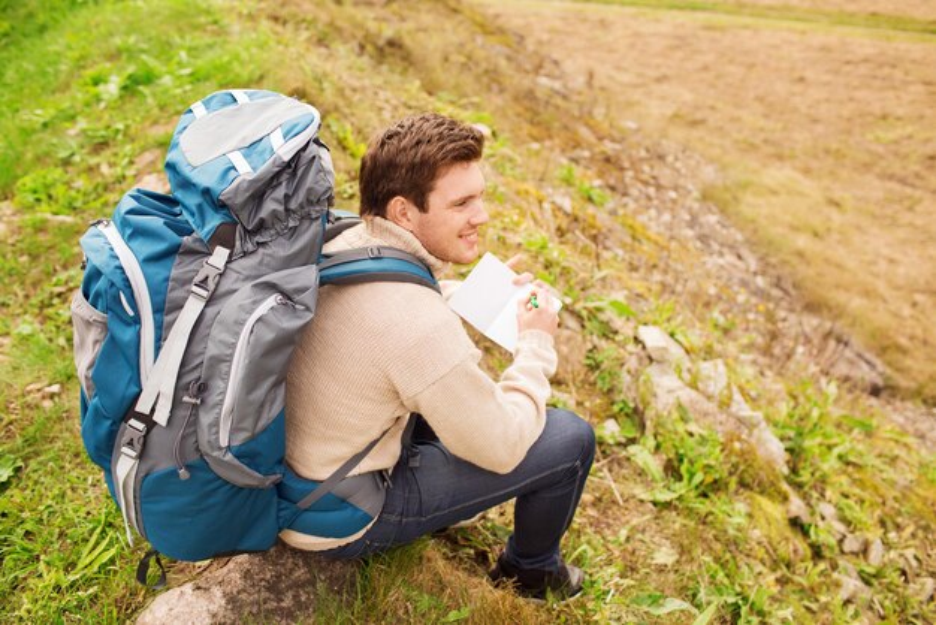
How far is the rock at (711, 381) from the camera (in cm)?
534.8
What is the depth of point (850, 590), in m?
4.422
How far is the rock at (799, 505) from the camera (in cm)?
477.0
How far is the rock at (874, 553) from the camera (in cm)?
482.0
